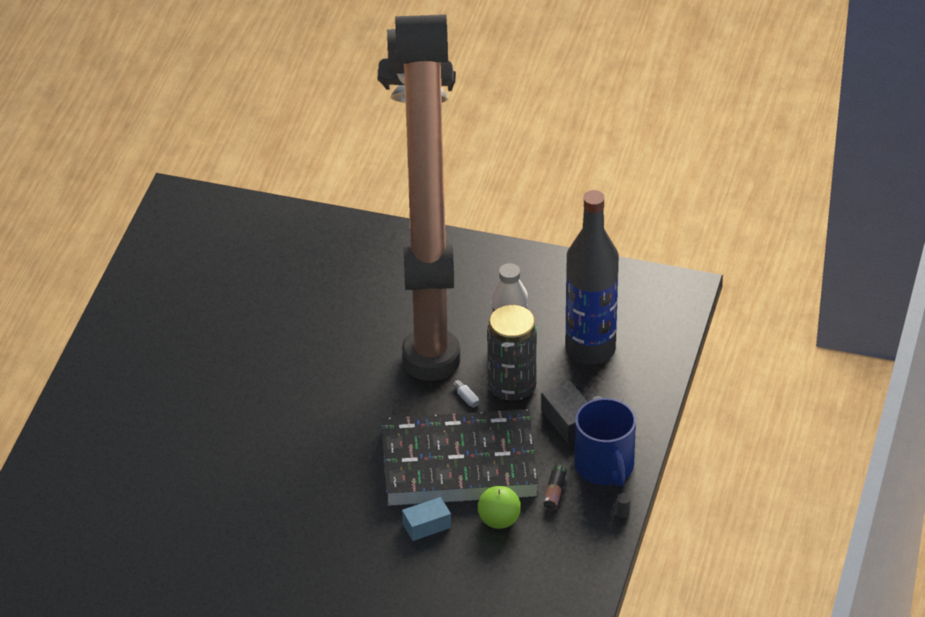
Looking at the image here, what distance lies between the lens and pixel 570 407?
4.465 m

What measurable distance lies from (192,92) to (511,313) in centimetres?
199.5

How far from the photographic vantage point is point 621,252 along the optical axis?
5.954 meters

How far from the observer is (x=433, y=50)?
4.232 metres

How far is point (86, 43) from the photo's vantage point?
21.082 ft

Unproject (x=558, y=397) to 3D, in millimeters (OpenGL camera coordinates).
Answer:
(140, -129, -4480)

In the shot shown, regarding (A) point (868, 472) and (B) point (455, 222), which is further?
(B) point (455, 222)

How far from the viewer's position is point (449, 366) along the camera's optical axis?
14.928 feet

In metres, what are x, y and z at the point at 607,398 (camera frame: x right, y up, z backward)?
(0.206, -0.128, -4.407)

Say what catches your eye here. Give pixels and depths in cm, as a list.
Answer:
- book [457, 456]: 441.4 cm
- block [563, 408]: 446.4 cm

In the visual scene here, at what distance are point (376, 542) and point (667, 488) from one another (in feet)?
4.178

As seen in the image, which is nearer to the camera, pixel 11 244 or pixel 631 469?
pixel 631 469

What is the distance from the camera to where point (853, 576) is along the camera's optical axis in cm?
361.6

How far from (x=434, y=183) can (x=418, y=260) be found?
0.421 feet

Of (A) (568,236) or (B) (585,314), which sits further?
(A) (568,236)

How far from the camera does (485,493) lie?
14.220 ft

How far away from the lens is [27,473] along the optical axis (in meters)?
4.439

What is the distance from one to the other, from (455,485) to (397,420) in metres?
0.153
